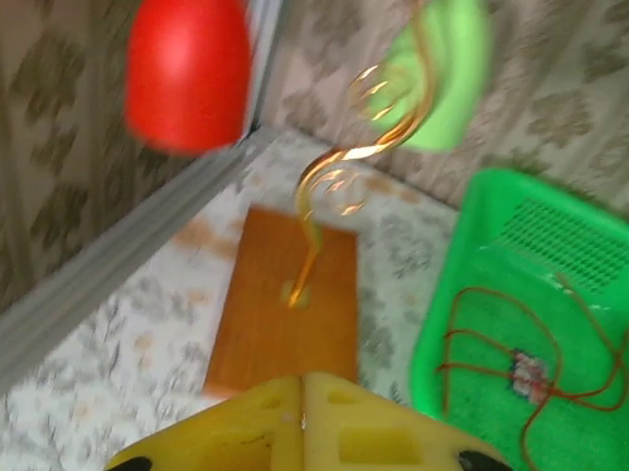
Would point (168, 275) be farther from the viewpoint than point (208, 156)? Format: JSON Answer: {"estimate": false}
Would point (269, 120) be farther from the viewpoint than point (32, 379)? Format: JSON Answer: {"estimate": true}
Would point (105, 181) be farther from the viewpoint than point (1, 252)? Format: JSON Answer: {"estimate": true}
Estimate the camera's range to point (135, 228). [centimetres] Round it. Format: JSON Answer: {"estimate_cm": 48}
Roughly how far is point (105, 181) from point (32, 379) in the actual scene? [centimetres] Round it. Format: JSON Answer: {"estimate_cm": 20}
